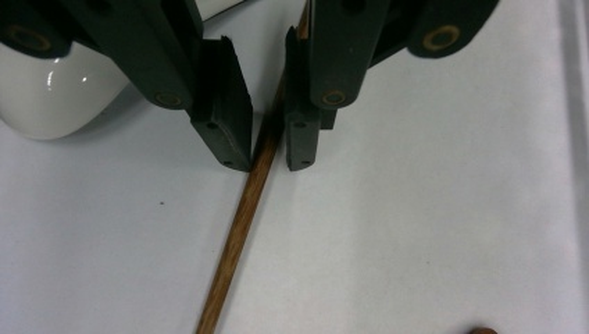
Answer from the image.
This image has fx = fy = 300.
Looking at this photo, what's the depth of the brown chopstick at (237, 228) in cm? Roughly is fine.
About 10 centimetres
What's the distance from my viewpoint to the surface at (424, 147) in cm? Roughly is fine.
About 11 centimetres
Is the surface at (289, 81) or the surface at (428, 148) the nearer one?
The surface at (289, 81)
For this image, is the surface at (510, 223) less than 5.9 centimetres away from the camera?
No
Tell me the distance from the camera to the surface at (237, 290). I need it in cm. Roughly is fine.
About 10 centimetres
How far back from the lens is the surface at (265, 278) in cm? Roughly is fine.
About 10 centimetres
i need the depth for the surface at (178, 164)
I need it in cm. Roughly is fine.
About 11 centimetres
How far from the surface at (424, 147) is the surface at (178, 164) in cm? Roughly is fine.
About 9 centimetres
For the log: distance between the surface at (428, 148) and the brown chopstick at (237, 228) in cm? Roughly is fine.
About 8 centimetres
